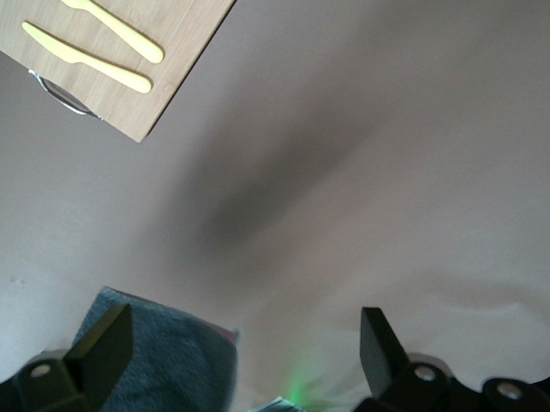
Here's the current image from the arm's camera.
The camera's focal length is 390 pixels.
Prompt: In the gripper frame, where vertically is the small soft cloth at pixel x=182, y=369 compared with the gripper's line of pointing, in m?
Response: 0.055 m down in the tool frame.

Prompt: How big is the sideways gap from the hand to the small soft cloth, and which way, in m?
Response: Should be 0.040 m to the left.

Prompt: Robot self-check: advance 0.1 m in gripper direction; still short of the small soft cloth? Yes or no?
Response: no

